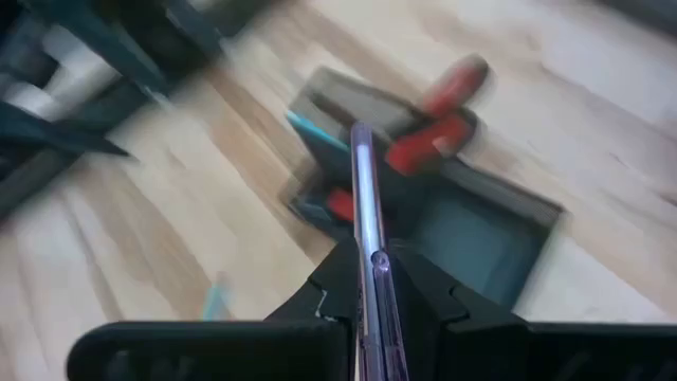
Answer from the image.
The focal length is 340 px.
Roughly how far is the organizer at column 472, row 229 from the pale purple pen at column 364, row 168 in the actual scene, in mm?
202 millimetres
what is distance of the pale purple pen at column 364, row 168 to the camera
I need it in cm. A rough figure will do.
14 centimetres
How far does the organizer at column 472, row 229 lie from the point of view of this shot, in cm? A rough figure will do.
30 centimetres
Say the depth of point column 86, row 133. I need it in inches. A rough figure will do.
16 inches
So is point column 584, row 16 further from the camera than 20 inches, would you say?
no
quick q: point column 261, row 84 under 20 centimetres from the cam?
no
